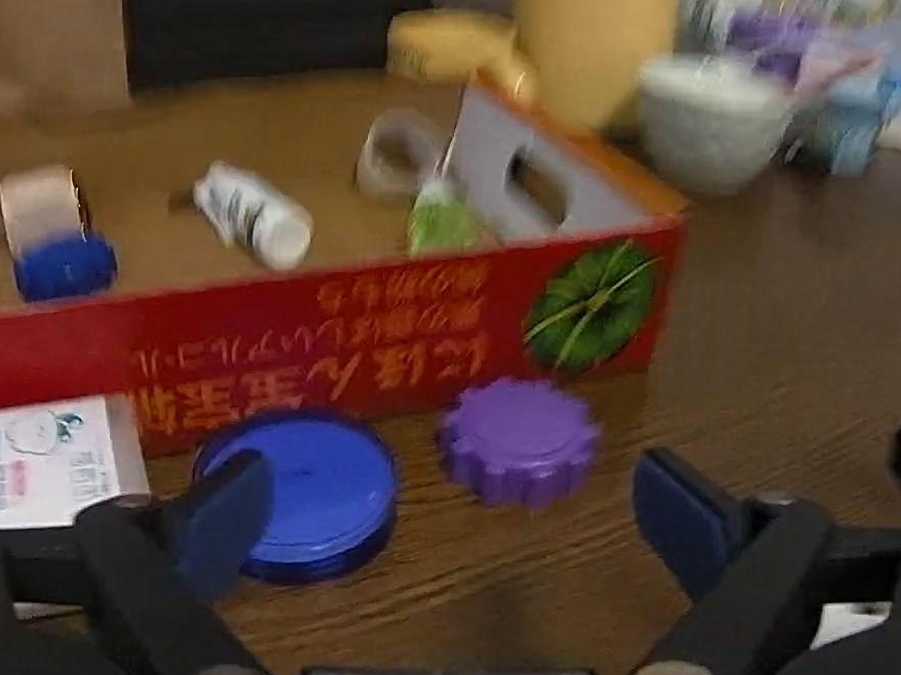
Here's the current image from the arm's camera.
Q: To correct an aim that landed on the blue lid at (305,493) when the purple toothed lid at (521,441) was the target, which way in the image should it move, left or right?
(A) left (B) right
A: (B)
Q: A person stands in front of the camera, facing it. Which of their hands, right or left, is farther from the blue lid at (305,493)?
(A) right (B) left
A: (B)
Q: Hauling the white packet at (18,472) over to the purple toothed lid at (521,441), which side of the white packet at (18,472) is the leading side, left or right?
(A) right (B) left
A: (A)
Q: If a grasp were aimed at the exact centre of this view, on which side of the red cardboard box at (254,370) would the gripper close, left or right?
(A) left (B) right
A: (B)
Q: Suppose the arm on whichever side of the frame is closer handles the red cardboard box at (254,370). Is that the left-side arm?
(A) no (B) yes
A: (B)
